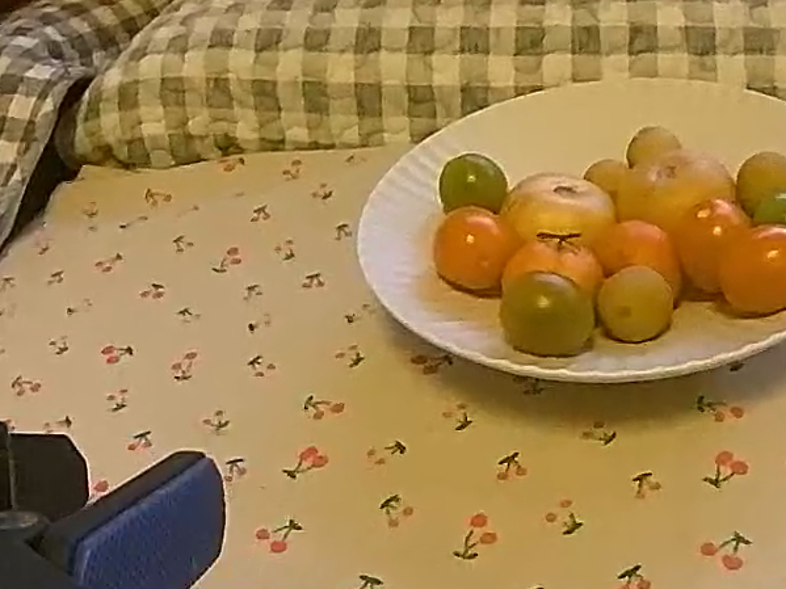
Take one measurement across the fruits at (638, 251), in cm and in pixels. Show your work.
True size ≈ 3.3 cm
Endpoints: (597, 240), (679, 263)
Size in pixels = √((679 − 597)² + (263 − 240)²) = 85 px
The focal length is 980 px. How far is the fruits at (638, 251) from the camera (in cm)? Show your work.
Depth = focal length × true size / size in pixels = 980 × 3.3 / 85 = 38.0 cm
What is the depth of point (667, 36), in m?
0.511
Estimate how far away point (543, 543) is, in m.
0.310
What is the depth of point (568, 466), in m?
0.337
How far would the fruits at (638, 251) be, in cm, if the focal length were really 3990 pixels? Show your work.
Depth = focal length × true size / size in pixels = 3990 × 3.3 / 85 = 154.9 cm
